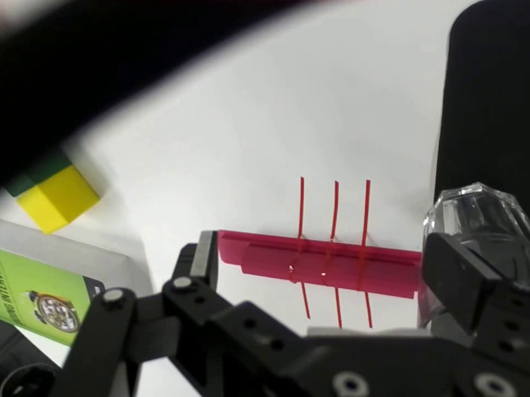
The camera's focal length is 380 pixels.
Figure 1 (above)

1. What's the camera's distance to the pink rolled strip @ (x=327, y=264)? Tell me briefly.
Somewhere near 0.332 meters.
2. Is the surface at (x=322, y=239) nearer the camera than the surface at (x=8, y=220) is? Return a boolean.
true
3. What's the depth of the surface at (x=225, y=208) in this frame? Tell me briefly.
0.361 meters, roughly.
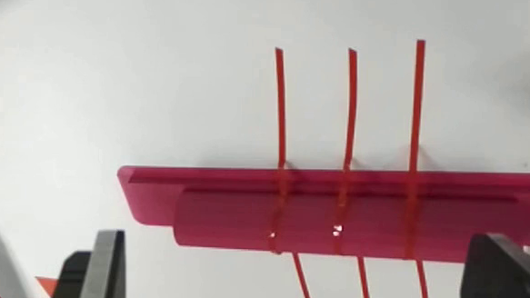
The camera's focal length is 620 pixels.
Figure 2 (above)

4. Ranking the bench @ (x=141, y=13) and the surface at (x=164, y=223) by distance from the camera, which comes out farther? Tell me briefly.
Looks like the surface at (x=164, y=223).
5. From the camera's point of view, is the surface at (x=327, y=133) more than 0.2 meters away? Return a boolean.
true
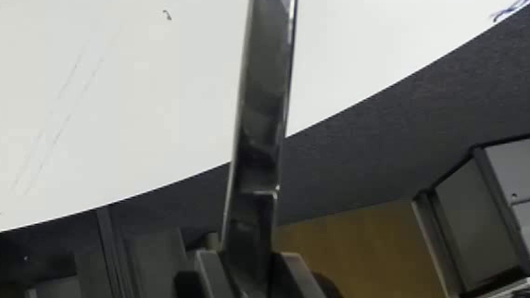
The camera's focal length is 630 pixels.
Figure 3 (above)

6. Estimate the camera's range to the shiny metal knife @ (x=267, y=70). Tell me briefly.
About 0.154 meters from the camera.
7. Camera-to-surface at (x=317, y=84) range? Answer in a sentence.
The surface at (x=317, y=84) sits about 0.586 meters away.
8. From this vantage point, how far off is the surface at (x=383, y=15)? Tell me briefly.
0.516 meters or so.
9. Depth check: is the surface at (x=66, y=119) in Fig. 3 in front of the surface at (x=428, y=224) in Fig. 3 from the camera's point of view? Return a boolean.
true
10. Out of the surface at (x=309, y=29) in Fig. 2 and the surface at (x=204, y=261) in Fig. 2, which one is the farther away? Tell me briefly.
Farther: the surface at (x=204, y=261) in Fig. 2
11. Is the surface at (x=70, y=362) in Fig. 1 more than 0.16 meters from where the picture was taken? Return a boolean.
false
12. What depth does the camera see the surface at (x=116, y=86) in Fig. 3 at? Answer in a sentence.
It's roughly 0.484 meters from the lens.
